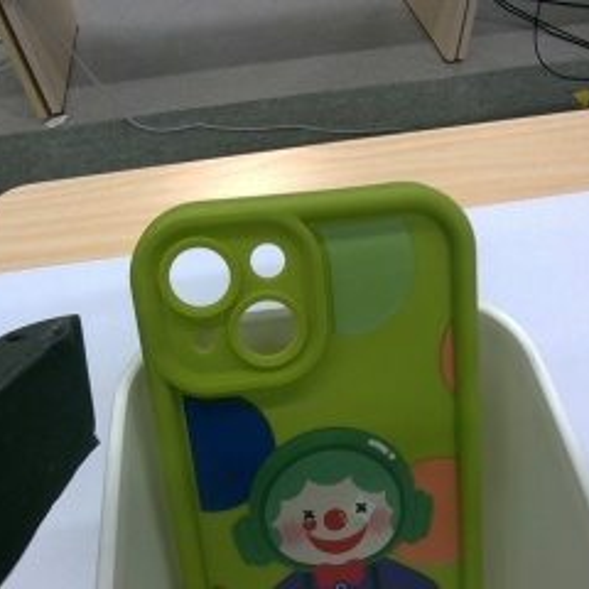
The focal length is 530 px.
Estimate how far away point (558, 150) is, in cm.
36.4
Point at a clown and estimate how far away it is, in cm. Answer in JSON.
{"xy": [337, 504], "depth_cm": 13.2}
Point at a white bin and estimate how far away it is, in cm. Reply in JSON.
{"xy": [553, 548], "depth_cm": 11.7}
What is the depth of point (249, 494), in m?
0.130
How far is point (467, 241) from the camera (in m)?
0.118
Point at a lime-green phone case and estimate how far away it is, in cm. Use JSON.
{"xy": [307, 342], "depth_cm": 12.1}
